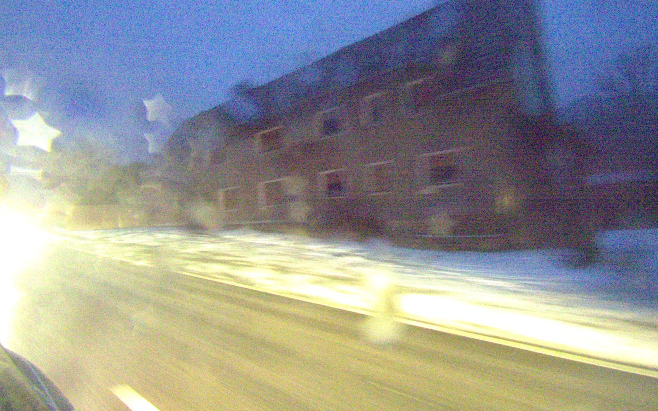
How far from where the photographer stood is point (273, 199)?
19790 millimetres

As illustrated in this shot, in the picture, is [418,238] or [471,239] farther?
[418,238]

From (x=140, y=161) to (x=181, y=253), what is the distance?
33560 mm

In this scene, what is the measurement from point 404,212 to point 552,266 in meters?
6.48

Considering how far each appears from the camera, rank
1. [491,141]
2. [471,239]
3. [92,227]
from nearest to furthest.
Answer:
1. [471,239]
2. [491,141]
3. [92,227]

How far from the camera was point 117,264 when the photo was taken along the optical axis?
10.4 m

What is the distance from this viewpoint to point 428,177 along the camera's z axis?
45.3ft

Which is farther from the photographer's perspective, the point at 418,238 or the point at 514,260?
the point at 418,238

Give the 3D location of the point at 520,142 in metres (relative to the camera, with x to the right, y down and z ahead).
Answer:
(7.02, -2.24, 13.10)

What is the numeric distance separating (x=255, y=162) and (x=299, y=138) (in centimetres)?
366

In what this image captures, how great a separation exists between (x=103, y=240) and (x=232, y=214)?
707cm

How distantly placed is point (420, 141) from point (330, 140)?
4.67 m

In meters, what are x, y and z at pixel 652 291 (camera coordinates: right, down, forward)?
(5.56, 1.44, 6.20)

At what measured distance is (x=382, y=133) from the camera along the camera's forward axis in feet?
49.1

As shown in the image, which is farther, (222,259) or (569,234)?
(569,234)

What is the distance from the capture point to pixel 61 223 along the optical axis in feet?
98.7

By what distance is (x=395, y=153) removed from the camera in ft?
48.0

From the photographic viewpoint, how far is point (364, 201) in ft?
51.4

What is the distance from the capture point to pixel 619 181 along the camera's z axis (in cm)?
3377

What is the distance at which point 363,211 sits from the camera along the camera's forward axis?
15.6 metres

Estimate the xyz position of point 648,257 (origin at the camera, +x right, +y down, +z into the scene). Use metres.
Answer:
(11.46, 1.81, 12.94)

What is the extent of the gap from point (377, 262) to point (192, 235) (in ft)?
37.2

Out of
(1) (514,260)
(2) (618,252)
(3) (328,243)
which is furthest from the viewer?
(2) (618,252)
